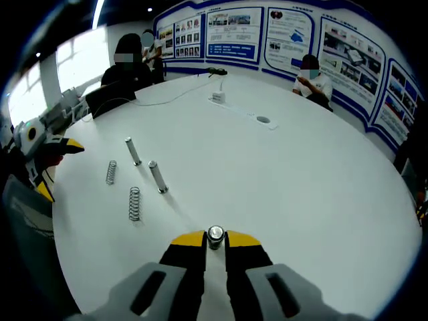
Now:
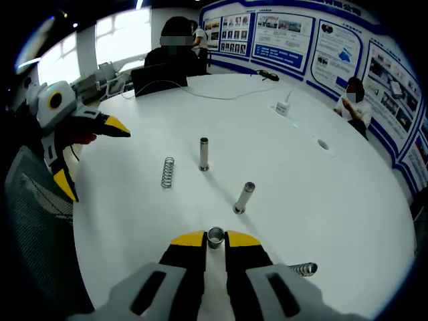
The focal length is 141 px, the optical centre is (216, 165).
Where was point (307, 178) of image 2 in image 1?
[238, 152]
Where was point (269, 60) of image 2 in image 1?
[223, 57]
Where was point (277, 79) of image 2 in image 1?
[224, 73]
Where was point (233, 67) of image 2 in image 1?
[189, 70]
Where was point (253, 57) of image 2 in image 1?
[207, 57]
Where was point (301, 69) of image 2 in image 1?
[255, 59]
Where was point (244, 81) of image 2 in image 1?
[189, 82]
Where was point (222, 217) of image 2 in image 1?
[150, 196]
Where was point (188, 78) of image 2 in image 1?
[136, 92]
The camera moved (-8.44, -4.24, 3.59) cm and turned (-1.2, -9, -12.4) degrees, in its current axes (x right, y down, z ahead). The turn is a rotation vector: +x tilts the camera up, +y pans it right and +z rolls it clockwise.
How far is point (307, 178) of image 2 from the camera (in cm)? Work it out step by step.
In image 1: (238, 152)
Lens distortion: too large to triangulate
Estimated depth ≈ 22.7 cm
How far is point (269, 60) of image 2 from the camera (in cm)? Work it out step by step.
In image 1: (223, 57)
Lens distortion: too large to triangulate
Estimated depth ≈ 181.1 cm
